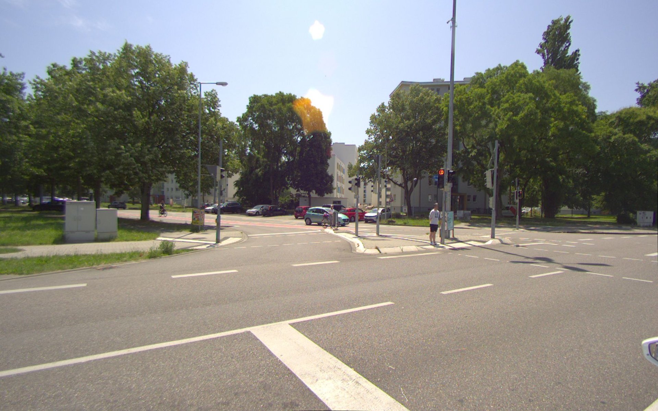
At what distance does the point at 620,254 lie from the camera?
429 inches

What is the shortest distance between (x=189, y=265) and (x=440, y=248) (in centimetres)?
854

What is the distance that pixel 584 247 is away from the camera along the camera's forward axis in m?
13.0

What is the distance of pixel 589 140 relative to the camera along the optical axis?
3797cm

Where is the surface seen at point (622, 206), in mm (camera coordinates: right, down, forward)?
(30748, -144, 35703)

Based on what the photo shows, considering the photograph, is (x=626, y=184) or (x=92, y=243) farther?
(x=626, y=184)

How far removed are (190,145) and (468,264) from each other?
2369 centimetres

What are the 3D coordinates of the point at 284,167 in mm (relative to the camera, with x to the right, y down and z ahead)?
(-8841, -7323, 63162)

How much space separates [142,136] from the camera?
805 inches

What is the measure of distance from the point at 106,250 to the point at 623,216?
46.7 meters

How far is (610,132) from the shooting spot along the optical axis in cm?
3305

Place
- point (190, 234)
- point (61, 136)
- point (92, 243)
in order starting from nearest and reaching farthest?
point (92, 243)
point (190, 234)
point (61, 136)

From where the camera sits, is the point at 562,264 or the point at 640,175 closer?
the point at 562,264

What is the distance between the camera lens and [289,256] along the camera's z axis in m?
10.1

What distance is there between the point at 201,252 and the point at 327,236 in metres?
7.14

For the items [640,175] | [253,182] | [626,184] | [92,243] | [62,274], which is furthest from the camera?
[253,182]

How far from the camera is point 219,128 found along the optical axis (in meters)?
24.4

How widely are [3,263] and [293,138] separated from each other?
176ft

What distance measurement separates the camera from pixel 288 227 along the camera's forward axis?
22552 mm

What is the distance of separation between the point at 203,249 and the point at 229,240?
3272mm

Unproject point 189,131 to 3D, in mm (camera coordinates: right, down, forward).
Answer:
(-10410, -5353, 24629)

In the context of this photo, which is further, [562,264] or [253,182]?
[253,182]

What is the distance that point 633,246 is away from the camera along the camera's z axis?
1357 cm
